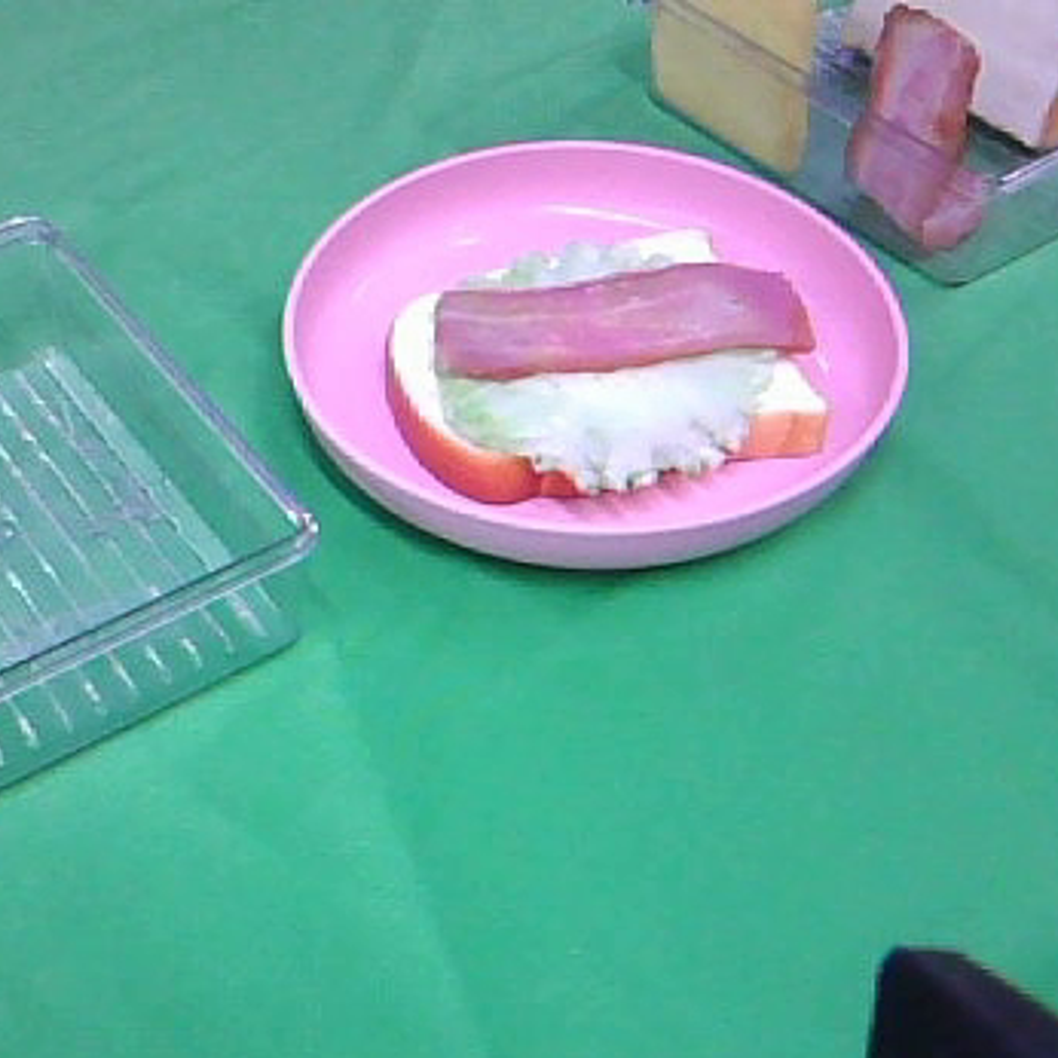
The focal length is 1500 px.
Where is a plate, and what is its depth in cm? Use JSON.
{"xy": [447, 221], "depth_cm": 57.5}
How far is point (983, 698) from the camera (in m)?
0.447
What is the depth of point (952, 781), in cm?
42.9
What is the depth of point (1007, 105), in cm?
61.8
